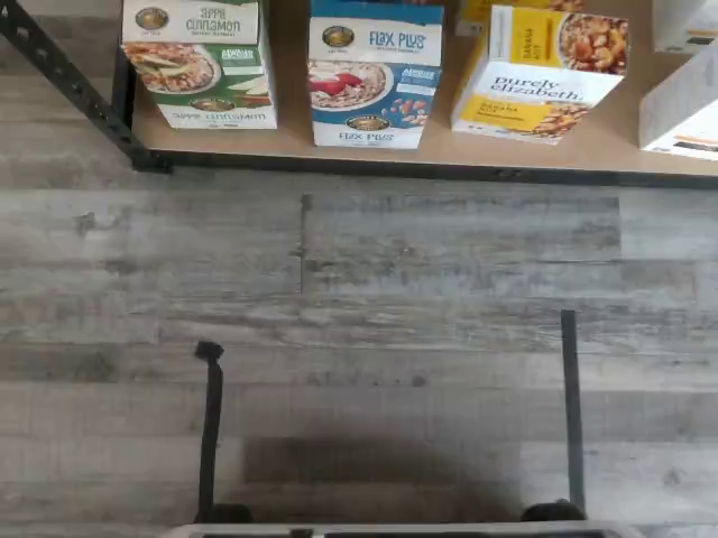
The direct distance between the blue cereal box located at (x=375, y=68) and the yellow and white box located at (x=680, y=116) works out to 13.8 in.
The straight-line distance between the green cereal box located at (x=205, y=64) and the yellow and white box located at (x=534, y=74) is 12.3 in.
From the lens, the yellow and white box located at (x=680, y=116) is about 29.2 in away.
